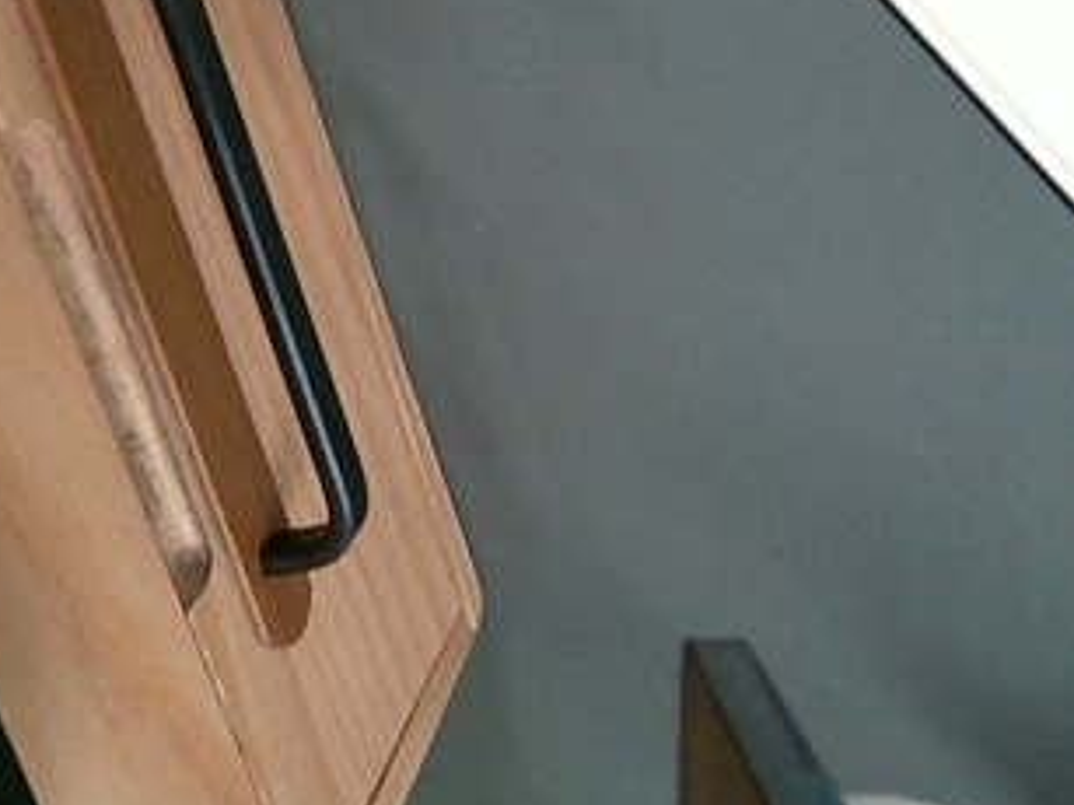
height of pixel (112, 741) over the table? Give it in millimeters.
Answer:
214 mm
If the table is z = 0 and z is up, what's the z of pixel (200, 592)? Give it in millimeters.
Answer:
165 mm
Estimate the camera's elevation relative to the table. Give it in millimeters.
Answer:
417 mm
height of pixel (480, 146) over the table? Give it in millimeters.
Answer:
0 mm
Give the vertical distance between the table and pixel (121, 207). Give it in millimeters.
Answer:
140 mm
